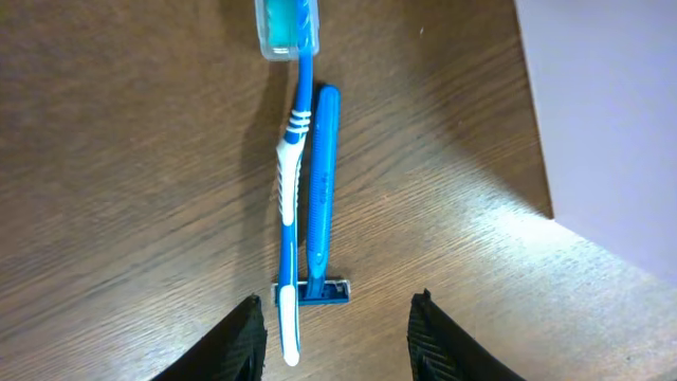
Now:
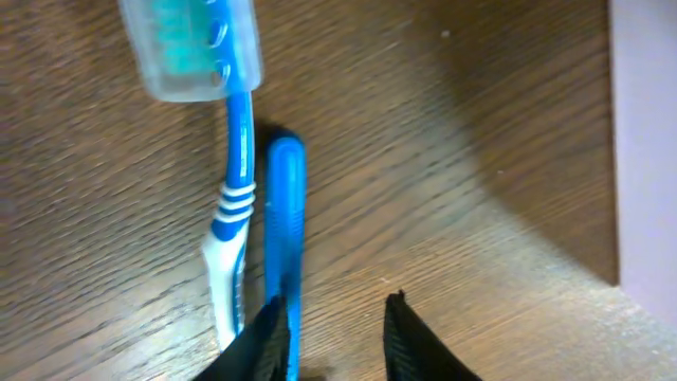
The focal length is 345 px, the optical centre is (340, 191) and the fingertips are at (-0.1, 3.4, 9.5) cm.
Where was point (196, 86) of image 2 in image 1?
[286, 51]
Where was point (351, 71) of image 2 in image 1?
[366, 51]
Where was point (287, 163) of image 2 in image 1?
[329, 102]
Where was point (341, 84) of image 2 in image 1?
[360, 58]
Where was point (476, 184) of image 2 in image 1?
[444, 130]
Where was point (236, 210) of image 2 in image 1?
[300, 125]
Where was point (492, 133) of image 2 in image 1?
[452, 95]
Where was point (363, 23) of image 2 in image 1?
[373, 23]
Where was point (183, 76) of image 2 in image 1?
[280, 46]
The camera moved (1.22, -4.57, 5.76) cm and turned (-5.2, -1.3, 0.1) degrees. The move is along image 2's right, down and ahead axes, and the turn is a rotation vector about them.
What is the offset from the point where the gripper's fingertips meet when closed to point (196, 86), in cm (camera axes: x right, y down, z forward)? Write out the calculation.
Match in image 1: (286, 51)
Lens distortion: small
Corrected for the turn = (286, 51) rotated by (5.2, 1.3, -0.1) degrees = (292, 14)
Shift in x = 292 − 196 = 96 px
Pixels from centre = 292 − 340 = -48 px
Depth = (focal length × move right − pixels from centre × move ahead) ÷ shift = (345 × 1.22 − (-48) × 5.76) ÷ 96 = (420.9 − (-276.48)) ÷ 96 = 697.38 ÷ 96 = 7.3 cm
Right of the camera = (x − centre x) × depth ÷ focal length = (196 − 340) × 7.3 ÷ 345 = -3.0 cm
Down from the camera = (y − centre y) × depth ÷ focal length = (86 − 191) × 7.3 ÷ 345 = -2.2 cm
From the fingertips = (right, down, depth) − fingertips = (-3.0, -2.2, 7.3) − (-0.1, 3.4, 9.5) = (-2.9, -5.6, -2.2) cm
Would the fingertips close on that exact spot? no
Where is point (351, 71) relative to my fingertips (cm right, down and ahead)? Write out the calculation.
Match in image 1: (366, 51)
Lens distortion: small
Corrected for the turn = (366, 51) rotated by (5.2, 1.3, -0.1) degrees = (375, 13)
Shift in y = 13 − 71 = -58 px
Pixels from centre = 13 − 191 = -178 px
Depth = (focal length × move down − pixels from centre × move ahead) ÷ shift = (345 × (-4.57) − (-178) × 5.76) ÷ (-58) = (-1576.65 − (-1025.28)) ÷ (-58) = -551.37 ÷ (-58) = 9.5 cm
Right of the camera = (x − centre x) × depth ÷ focal length = (351 − 340) × 9.5 ÷ 345 = 0.3 cm
Down from the camera = (y − centre y) × depth ÷ focal length = (71 − 191) × 9.5 ÷ 345 = -3.3 cm
From the fingertips = (right, down, depth) − fingertips = (0.3, -3.3, 9.5) − (-0.1, 3.4, 9.5) = (0.4, -6.7, 0.0) cm
Would the fingertips close on that exact spot? no
